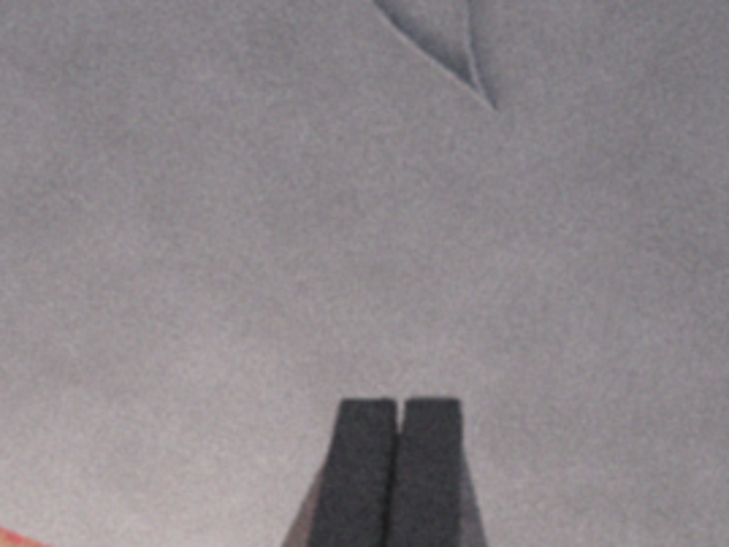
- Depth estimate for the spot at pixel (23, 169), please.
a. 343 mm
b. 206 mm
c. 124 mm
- a.
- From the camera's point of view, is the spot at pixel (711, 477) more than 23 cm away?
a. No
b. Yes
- b.
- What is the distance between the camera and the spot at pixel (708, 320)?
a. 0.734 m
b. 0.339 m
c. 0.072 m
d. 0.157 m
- b.
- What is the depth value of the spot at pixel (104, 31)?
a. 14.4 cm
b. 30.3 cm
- b.
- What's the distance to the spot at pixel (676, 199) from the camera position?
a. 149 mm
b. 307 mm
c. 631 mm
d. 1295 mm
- b.
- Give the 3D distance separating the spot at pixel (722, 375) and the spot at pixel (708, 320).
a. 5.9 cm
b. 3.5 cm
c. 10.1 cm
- b.
